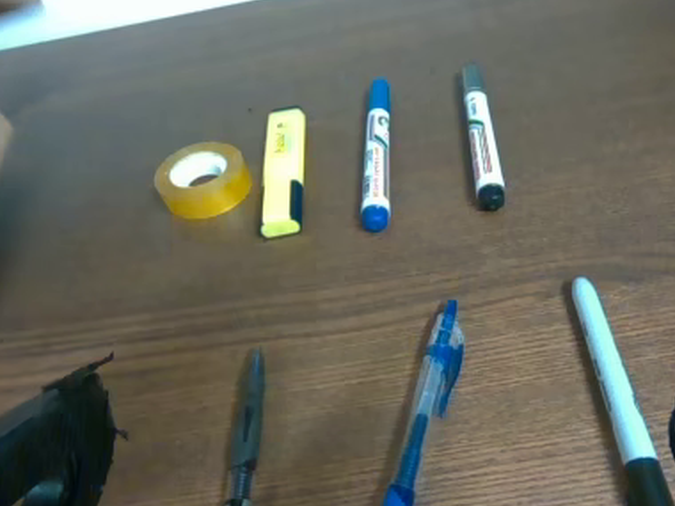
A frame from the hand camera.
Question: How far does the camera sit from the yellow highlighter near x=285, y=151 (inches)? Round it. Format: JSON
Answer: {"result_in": 14}

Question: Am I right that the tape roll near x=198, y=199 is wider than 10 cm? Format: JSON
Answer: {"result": false}

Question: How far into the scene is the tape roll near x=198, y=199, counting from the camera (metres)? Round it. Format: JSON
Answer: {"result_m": 0.35}

